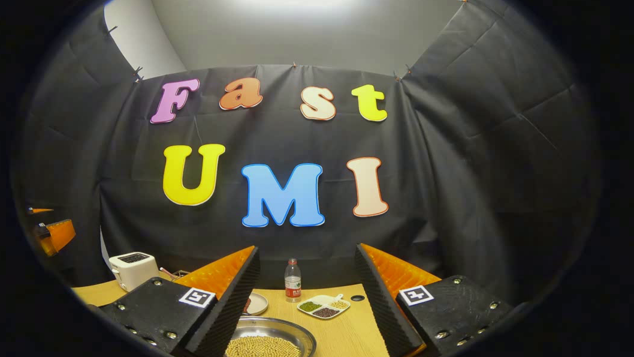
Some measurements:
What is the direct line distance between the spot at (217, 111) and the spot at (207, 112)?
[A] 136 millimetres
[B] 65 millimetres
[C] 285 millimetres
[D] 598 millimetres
[B] 65 millimetres
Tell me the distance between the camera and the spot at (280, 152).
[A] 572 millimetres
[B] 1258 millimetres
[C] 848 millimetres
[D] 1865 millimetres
[C] 848 millimetres
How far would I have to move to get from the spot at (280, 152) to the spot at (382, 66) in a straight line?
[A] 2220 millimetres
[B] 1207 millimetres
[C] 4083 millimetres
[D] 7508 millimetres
[A] 2220 millimetres
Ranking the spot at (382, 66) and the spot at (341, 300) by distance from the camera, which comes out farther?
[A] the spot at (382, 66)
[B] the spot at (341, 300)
[A] the spot at (382, 66)
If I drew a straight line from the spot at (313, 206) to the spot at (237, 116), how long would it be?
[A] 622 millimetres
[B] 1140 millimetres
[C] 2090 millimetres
[A] 622 millimetres
